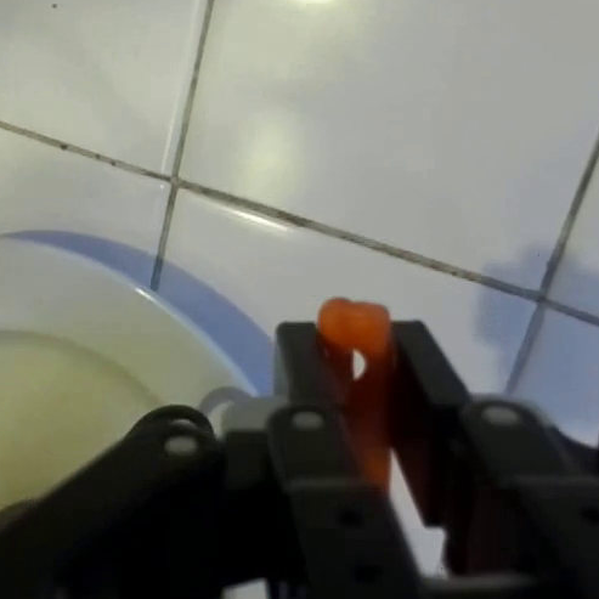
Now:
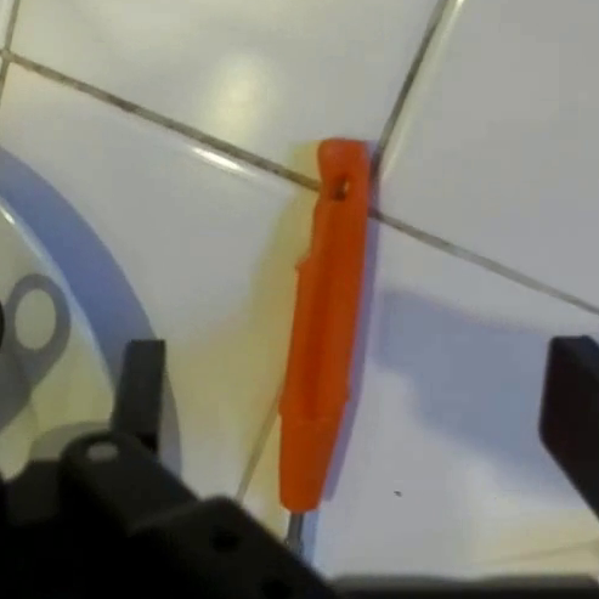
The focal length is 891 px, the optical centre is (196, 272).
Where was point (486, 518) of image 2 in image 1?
out of view
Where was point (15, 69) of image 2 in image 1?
[183, 194]
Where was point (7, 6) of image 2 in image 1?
[174, 139]
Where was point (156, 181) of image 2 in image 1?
[329, 290]
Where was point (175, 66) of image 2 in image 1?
[344, 182]
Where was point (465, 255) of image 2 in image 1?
out of view
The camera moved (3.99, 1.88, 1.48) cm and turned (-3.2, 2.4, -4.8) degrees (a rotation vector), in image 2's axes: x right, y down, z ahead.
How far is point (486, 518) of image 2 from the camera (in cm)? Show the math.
In image 1: out of view, so can't triangulate
Depth ≈ 24.2 cm
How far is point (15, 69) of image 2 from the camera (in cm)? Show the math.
In image 1: (183, 194)
Lens distortion: small
Without the rotation = (183, 194) rotated by (3.2, -2.4, 4.8) degrees = (154, 141)
Disparity in x = 154 - 15 = 139 px
Pixels from centre = 154 - 196 = -42 px
Depth = (focal length · move right - pixels from centre · move ahead) / disparity = (891 · 3.99 - (-42) · 1.48) / 139 = (3555.09 - (-62.16)) / 139 = 3617.25 / 139 = 26.0 cm
